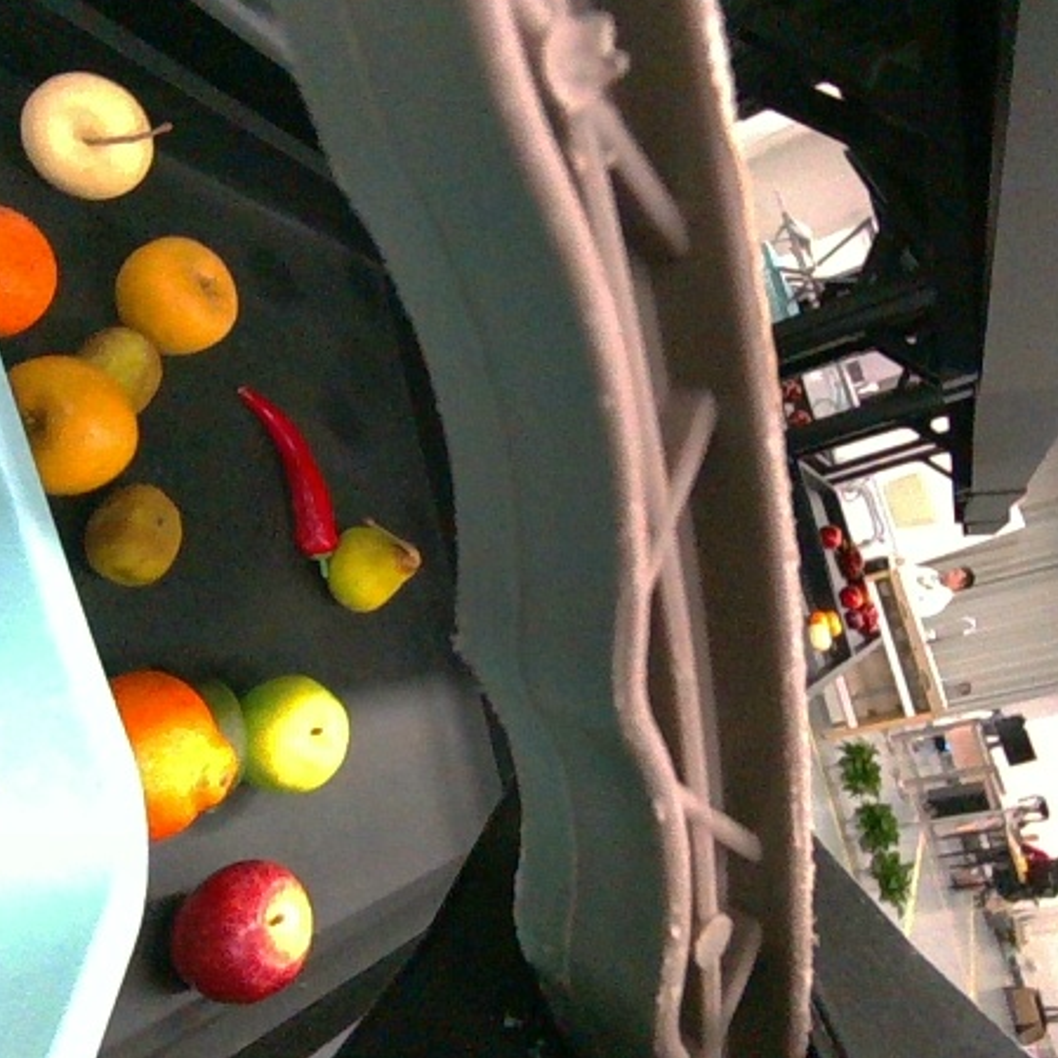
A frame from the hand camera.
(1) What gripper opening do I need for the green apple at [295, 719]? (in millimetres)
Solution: 68
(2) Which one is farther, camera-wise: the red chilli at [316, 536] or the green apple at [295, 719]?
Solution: red chilli
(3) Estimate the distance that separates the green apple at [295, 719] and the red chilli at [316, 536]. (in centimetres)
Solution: 18.6
